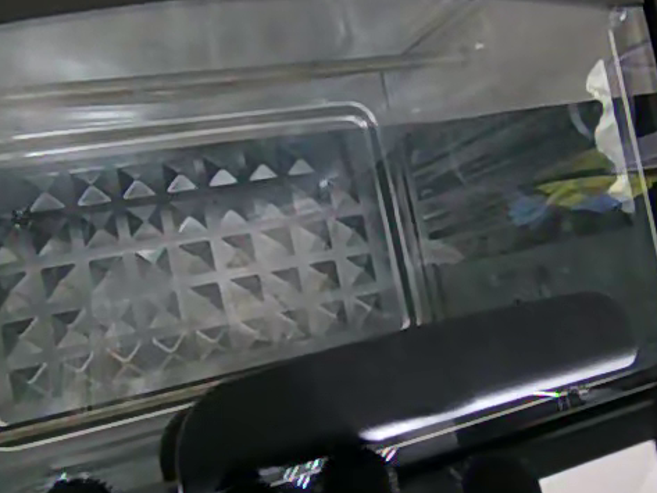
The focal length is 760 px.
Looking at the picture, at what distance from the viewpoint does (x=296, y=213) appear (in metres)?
0.213

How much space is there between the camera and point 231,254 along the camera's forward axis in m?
0.205

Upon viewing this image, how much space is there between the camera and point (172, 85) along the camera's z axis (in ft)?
0.668

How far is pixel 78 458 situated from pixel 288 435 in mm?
79

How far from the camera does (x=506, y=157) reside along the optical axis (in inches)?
9.25

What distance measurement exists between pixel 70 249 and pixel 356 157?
8.2 centimetres

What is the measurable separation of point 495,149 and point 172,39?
10.0 centimetres

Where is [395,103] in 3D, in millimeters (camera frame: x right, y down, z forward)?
(20, -42, 225)

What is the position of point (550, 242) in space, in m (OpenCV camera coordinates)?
(0.071, -0.001, 0.237)

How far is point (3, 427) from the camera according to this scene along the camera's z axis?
181mm

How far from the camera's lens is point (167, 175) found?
0.202 metres

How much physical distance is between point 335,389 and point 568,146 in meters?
0.144

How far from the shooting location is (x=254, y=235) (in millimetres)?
208

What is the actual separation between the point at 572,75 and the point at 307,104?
9.0 centimetres

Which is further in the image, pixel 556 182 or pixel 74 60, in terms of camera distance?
pixel 556 182

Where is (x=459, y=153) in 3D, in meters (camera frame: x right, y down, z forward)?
(0.040, -0.028, 0.230)

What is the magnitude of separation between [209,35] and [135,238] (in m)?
0.058

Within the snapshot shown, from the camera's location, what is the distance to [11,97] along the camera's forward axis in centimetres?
19.0

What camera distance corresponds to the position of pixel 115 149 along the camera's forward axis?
19.8 cm
